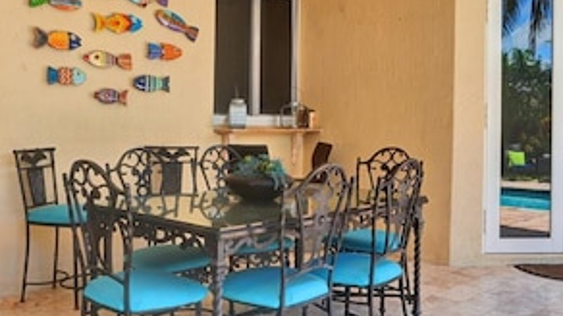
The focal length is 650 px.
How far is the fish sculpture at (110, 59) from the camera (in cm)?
453.9
